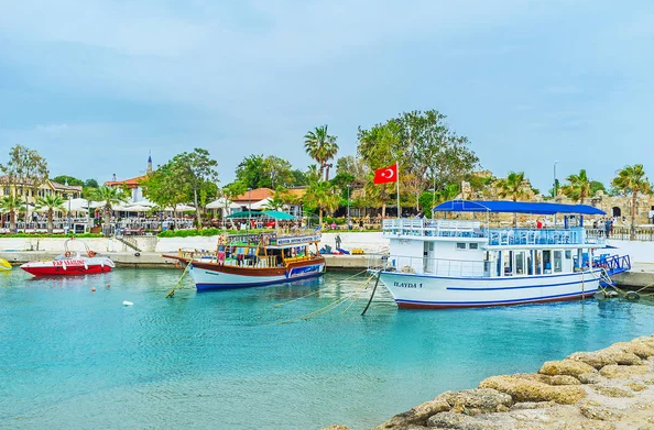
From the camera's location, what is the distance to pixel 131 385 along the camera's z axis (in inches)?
675

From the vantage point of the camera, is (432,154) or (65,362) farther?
(432,154)

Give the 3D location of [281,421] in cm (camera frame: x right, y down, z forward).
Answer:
(-126, 569, 1437)

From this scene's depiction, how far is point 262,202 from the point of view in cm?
6017

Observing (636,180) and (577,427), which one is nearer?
(577,427)

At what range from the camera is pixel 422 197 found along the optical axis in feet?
203

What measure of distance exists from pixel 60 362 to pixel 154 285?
17.6m

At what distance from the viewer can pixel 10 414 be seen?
590 inches

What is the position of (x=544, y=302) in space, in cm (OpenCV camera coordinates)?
(1233, 500, 2963)

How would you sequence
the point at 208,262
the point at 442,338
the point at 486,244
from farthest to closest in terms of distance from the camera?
the point at 208,262
the point at 486,244
the point at 442,338

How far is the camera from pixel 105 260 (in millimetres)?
44048

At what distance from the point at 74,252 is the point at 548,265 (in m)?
39.9

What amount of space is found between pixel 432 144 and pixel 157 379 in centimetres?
5129

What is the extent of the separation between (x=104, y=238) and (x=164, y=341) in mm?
32785

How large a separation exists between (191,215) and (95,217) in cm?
1204

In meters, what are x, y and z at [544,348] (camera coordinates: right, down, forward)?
(8.76, 5.37, 21.06)

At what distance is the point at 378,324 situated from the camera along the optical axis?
24.7 meters

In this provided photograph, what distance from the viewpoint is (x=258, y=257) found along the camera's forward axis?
37.5 m

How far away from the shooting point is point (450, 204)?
29937 millimetres

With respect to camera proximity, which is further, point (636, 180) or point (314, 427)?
point (636, 180)

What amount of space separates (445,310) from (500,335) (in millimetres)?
4647

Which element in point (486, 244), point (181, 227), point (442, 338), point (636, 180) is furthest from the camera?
point (181, 227)

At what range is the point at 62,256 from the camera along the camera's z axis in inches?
1717
